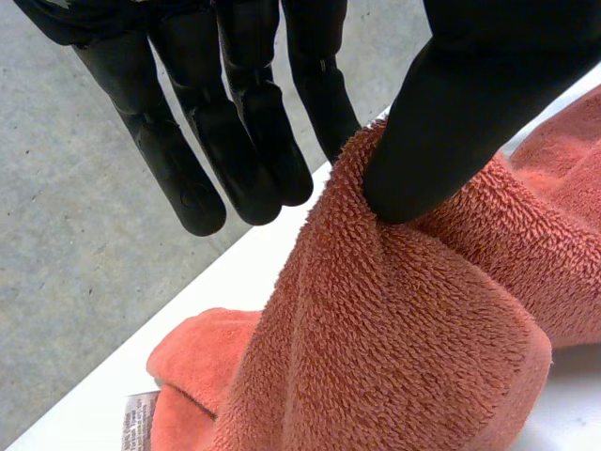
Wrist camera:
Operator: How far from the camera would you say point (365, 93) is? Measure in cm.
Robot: 89.4 cm
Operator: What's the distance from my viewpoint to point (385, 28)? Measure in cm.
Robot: 93.3 cm
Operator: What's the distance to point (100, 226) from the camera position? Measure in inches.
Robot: 23.3 in
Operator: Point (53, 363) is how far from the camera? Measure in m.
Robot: 0.557 m
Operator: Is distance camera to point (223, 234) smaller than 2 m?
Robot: Yes
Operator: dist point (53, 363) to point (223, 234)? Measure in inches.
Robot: 13.2 in
